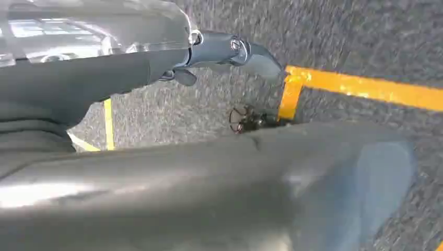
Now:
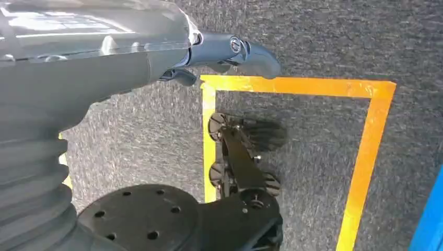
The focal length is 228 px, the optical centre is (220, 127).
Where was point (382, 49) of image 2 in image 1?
out of view
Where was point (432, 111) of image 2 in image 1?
out of view
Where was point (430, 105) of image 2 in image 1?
out of view
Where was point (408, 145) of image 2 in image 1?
out of view
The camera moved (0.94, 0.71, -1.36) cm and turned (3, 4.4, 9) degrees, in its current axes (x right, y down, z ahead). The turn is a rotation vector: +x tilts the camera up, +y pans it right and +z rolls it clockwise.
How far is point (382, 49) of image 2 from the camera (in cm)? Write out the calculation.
Match in image 1: out of view, so can't triangulate
Estimated depth ≈ 16.8 cm
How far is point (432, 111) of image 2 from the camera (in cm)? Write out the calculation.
Match in image 1: out of view, so can't triangulate
Estimated depth ≈ 17.3 cm
